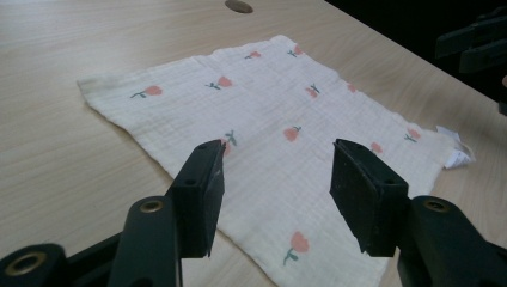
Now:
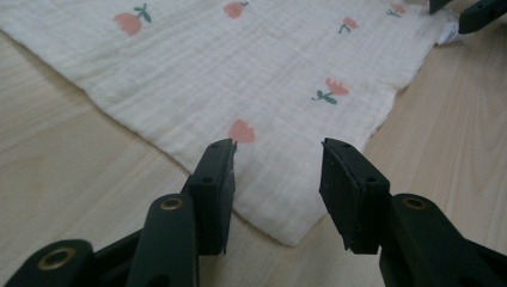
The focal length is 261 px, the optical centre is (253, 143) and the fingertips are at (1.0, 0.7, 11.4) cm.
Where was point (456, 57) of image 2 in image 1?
[462, 176]
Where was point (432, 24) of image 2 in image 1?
[440, 150]
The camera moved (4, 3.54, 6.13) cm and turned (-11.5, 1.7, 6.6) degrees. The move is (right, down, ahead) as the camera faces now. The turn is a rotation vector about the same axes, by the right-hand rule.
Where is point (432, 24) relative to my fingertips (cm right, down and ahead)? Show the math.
Match in image 1: (440, 150)
Lens distortion: small
Without the rotation = (440, 150) rotated by (11.5, -1.7, -6.6) degrees = (429, 76)
Disparity in y = 76 − 24 = 52 px
Pixels from centre = 76 − 143 = -67 px
Depth = (focal length × move down − pixels from centre × move ahead) / disparity = (261 × 3.54 − (-67) × 6.13) / 52 = (923.94 − (-410.71)) / 52 = 1334.65 / 52 = 25.7 cm
Right of the camera ≈ 17.8 cm
Down from the camera ≈ -12.0 cm
From the fingertips = (right, down, depth) − fingertips = (17.8, -12.0, 25.7) − (1.0, 0.7, 11.4) = (16.8, -12.7, 14.3) cm
Between the fingers? no
